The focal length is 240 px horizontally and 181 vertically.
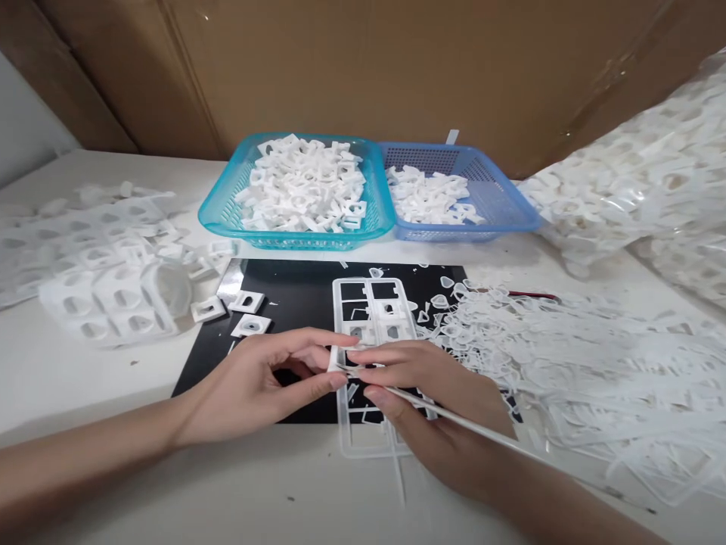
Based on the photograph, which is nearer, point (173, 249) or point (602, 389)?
point (602, 389)

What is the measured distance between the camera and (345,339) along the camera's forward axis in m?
0.183

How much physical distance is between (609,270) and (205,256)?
1.754 ft

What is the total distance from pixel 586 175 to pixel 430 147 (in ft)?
0.769

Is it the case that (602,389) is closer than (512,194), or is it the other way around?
(602,389)

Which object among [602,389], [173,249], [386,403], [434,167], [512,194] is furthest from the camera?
[434,167]

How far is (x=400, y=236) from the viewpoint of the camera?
33.0 cm

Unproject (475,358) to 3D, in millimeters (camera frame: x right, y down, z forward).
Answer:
(108, 111, 241)

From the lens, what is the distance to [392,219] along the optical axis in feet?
0.875

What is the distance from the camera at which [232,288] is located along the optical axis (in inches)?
10.39

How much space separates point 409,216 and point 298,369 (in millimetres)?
275

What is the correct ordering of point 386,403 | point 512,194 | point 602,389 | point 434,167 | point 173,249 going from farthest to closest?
1. point 434,167
2. point 512,194
3. point 173,249
4. point 602,389
5. point 386,403

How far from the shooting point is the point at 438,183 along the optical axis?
1.314 feet

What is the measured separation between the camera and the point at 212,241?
28.3 cm

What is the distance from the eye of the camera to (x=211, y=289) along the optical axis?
0.259 meters

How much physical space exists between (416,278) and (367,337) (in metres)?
0.115

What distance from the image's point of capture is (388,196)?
0.953ft

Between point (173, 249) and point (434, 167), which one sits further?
point (434, 167)

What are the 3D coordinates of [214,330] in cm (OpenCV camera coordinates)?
(-14.9, 7.7, 22.9)

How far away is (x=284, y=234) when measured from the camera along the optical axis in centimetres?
25.0

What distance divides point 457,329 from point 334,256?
0.179 m

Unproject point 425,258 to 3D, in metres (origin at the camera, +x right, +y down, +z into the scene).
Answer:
(0.082, -0.026, 0.321)

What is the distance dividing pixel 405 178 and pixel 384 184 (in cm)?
12.2
